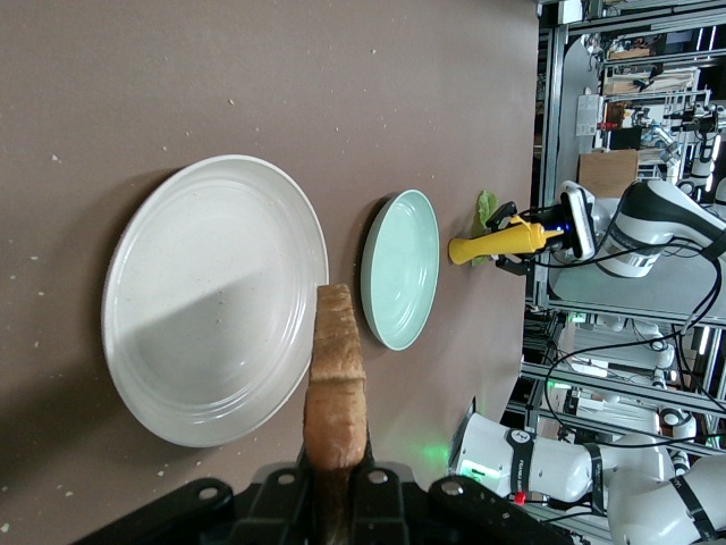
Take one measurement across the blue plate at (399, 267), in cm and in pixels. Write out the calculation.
Actual size ≈ 19.5 cm
Opposite edges: (399, 194), (399, 350)
Size in pixels = 350 - 194 = 156 px
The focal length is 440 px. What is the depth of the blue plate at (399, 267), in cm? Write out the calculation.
Distance = focal length · actual size / size in pixels = 440 · 19.5 / 156 = 55.0 cm
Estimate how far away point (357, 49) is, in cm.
44.4
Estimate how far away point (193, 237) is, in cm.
29.2
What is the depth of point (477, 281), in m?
0.933
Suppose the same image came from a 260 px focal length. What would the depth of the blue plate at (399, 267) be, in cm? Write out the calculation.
Distance = focal length · actual size / size in pixels = 260 · 19.5 / 156 = 32.5 cm
